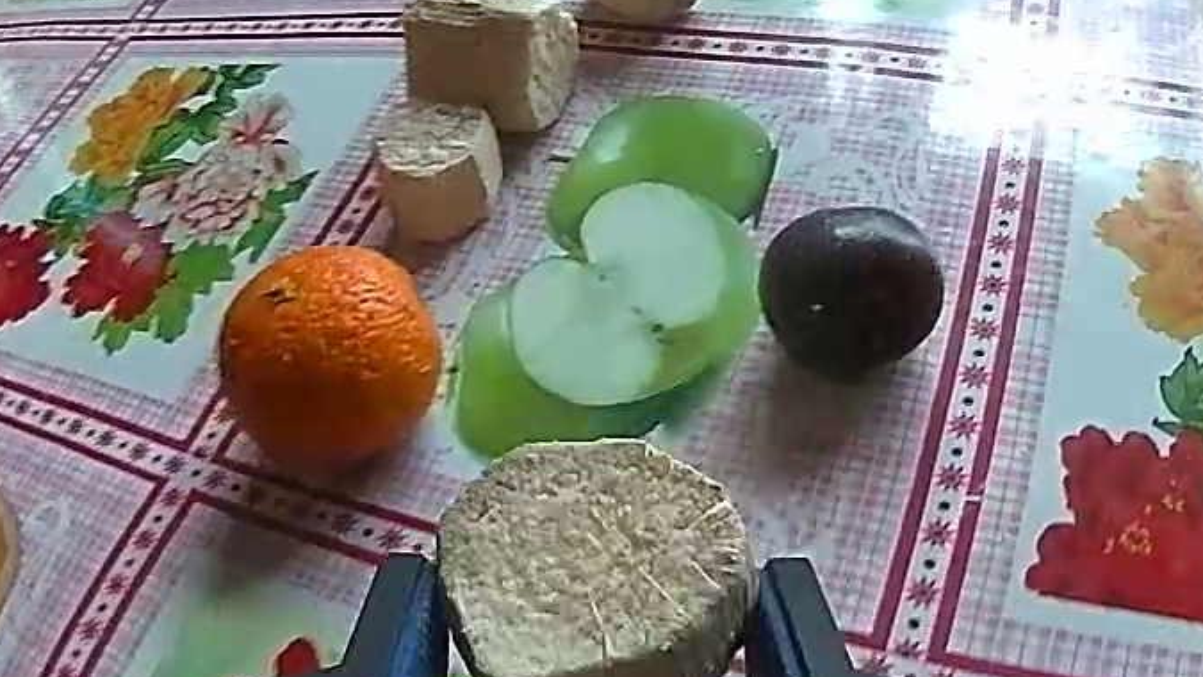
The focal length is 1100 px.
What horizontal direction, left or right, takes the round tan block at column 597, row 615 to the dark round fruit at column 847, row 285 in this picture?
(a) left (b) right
(b) right
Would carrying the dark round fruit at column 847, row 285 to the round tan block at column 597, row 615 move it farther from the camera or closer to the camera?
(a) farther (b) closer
(b) closer
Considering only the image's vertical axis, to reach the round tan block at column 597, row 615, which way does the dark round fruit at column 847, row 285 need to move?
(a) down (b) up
(a) down
